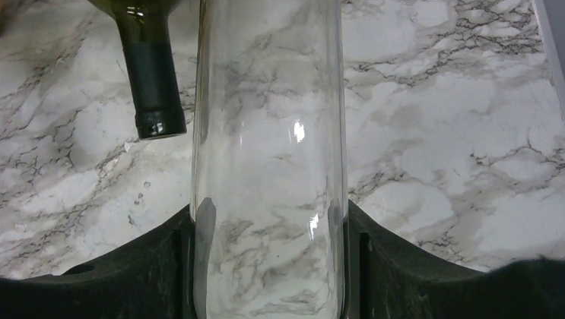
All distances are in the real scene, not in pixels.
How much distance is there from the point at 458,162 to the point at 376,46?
0.127 m

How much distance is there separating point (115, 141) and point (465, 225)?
323 millimetres

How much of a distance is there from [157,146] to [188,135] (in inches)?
1.15

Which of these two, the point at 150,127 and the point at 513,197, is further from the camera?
the point at 513,197

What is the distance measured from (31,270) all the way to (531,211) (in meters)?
0.460

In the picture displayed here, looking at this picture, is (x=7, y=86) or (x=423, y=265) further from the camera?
(x=7, y=86)

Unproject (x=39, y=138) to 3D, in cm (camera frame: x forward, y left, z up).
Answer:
(28.9, 21.3, 1.8)

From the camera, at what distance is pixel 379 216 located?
29.6cm

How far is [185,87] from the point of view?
28.5cm

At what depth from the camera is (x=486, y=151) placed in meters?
0.292

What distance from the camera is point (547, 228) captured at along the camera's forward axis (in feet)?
0.976

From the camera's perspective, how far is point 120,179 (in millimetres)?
292

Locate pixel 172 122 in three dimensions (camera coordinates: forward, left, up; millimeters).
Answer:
(202, 67, 22)

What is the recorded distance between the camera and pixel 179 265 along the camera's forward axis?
99mm

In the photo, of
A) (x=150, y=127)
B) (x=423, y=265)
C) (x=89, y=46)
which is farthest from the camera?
(x=89, y=46)

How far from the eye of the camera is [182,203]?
0.294 meters

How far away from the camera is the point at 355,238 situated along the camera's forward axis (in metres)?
0.102

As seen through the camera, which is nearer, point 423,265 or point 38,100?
point 423,265

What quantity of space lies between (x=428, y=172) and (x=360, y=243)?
0.226 m

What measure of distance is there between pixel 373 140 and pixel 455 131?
0.241 ft

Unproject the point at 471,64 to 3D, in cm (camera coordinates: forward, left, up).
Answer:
(28.6, -16.6, 8.4)

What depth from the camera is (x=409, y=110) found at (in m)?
0.289

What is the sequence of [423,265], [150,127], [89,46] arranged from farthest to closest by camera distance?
[89,46], [150,127], [423,265]
